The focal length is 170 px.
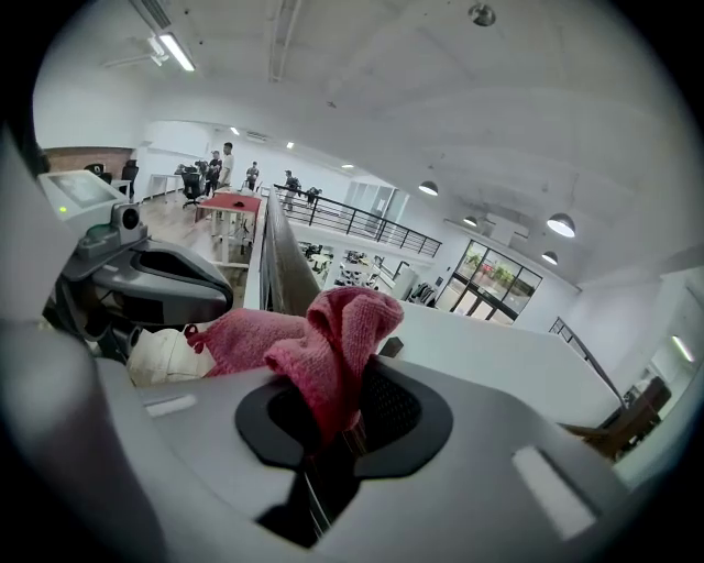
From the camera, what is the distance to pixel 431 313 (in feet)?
4.751

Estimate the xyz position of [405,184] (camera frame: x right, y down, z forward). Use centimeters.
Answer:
(170.8, -275.7, 464.5)

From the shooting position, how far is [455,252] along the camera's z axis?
634.6cm

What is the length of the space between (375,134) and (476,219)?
165.14 inches

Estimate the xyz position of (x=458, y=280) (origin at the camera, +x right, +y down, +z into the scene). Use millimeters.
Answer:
(4551, 328, 6280)

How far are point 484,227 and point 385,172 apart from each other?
3.837m

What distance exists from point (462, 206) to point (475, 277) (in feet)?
9.300

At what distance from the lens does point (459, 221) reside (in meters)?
5.817

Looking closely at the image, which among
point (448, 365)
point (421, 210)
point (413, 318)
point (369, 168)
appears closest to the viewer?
point (448, 365)

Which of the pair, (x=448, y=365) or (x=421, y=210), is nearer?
(x=448, y=365)

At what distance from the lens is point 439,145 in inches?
117.02

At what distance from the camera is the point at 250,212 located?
1.376 metres

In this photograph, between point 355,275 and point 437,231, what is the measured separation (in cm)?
404.9

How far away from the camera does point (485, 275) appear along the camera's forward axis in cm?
536.3

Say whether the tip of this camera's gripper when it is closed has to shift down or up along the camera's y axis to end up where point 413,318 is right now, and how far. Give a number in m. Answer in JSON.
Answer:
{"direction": "down", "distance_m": 0.411}

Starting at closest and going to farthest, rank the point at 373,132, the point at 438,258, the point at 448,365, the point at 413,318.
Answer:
the point at 448,365 → the point at 413,318 → the point at 373,132 → the point at 438,258

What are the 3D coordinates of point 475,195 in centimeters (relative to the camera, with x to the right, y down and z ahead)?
(383.6, -238.6, 408.8)

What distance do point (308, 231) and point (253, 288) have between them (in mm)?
2892

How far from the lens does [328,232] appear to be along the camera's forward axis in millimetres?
4268

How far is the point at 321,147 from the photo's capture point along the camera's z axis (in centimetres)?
332.6

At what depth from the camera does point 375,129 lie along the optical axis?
3.221 meters

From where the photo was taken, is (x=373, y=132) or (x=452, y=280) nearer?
(x=373, y=132)

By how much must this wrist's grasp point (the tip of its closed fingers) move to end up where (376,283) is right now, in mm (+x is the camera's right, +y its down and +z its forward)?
(1257, 413, 7608)

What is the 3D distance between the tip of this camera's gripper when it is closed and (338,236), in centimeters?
447.3

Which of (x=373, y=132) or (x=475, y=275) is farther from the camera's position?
(x=475, y=275)

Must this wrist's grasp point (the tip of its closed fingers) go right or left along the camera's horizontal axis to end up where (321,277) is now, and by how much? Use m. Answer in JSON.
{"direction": "left", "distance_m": 1.273}

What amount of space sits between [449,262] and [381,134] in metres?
5.601
